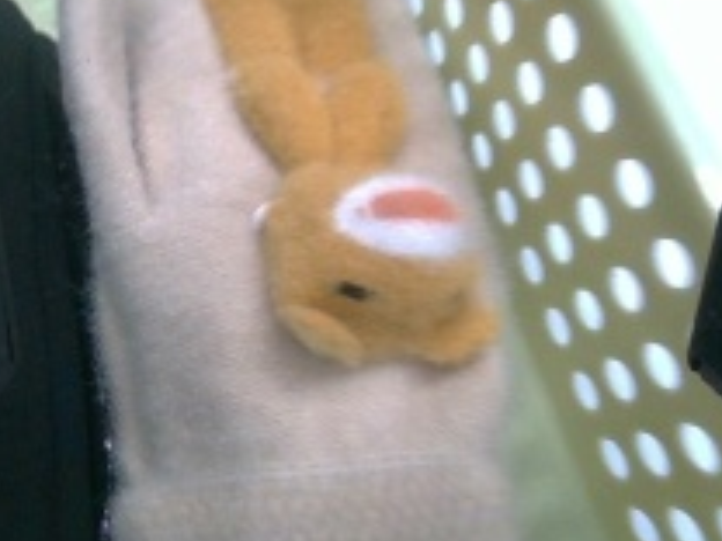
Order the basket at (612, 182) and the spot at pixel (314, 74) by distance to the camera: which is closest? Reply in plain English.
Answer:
Of the basket at (612, 182) and the spot at pixel (314, 74), the shallower in depth is the basket at (612, 182).
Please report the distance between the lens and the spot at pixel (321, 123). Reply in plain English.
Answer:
Relative to the camera, the spot at pixel (321, 123) sits at a depth of 154mm.
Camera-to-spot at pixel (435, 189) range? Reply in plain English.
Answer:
The spot at pixel (435, 189) lies at roughly 137mm from the camera.
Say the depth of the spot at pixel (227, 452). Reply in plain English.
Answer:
The estimated depth of the spot at pixel (227, 452) from the camera is 131mm.
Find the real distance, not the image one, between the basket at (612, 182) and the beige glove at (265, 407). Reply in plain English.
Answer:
The 3D distance between the basket at (612, 182) and the beige glove at (265, 407) comes to 74mm.
